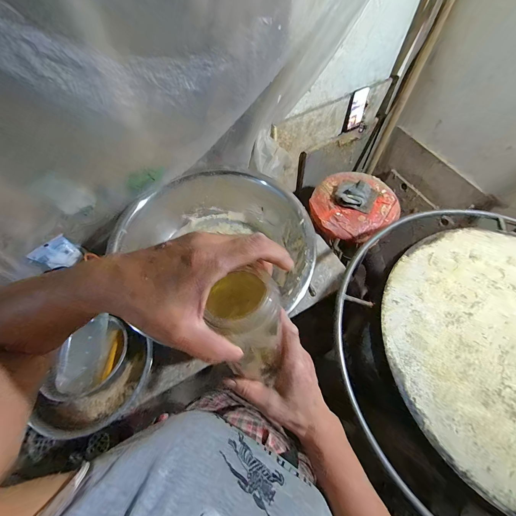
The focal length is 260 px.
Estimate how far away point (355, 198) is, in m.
0.917
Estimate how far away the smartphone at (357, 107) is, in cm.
103.0
